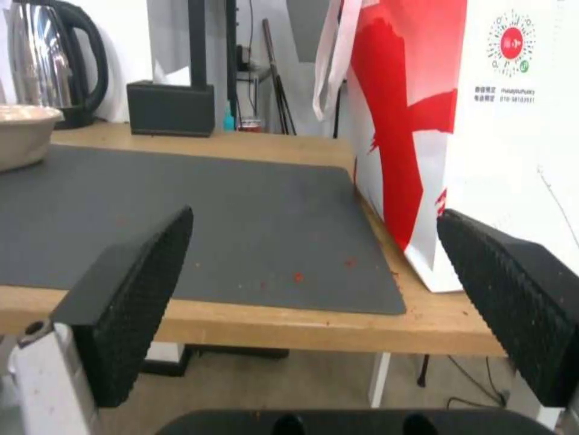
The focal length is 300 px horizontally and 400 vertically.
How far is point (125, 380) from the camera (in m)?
0.076
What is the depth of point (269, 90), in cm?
276.1
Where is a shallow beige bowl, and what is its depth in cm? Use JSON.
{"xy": [21, 136], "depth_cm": 48.6}
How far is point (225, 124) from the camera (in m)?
1.155
